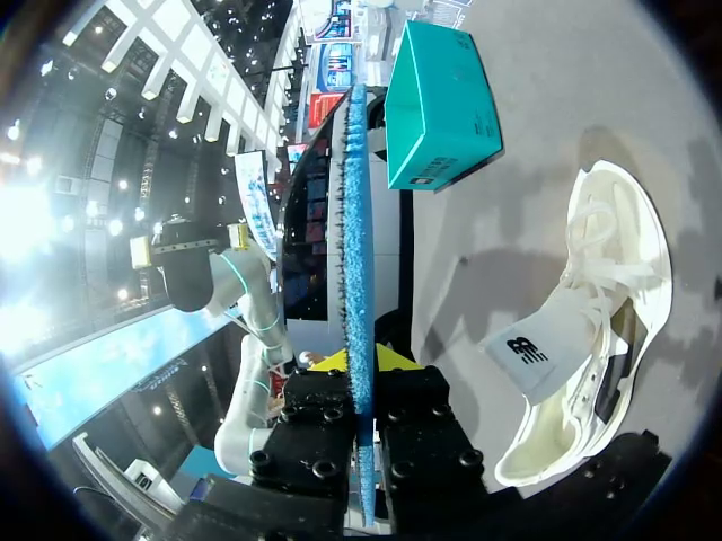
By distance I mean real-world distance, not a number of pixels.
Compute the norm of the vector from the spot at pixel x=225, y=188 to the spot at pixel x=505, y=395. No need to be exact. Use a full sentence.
Measured in 3D, the distance from the spot at pixel x=225, y=188 to the spot at pixel x=505, y=395 is 726 cm.
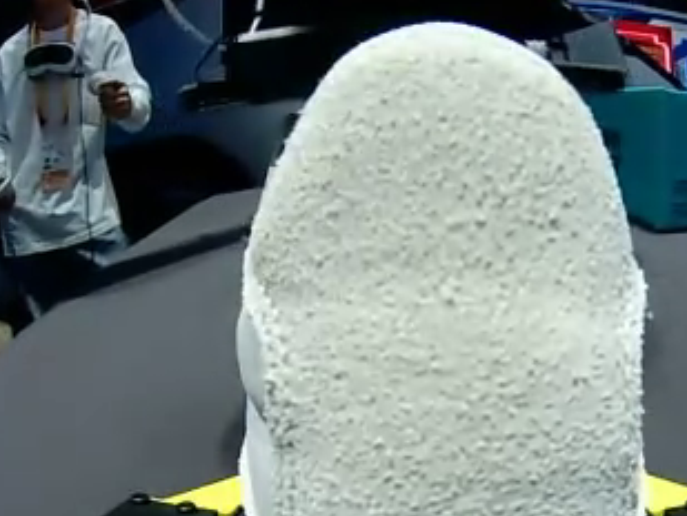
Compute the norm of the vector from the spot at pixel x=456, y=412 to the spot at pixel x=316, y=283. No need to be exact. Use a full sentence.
Measured in 3D, the distance from the spot at pixel x=456, y=412 to the spot at pixel x=316, y=283 is 3 cm.
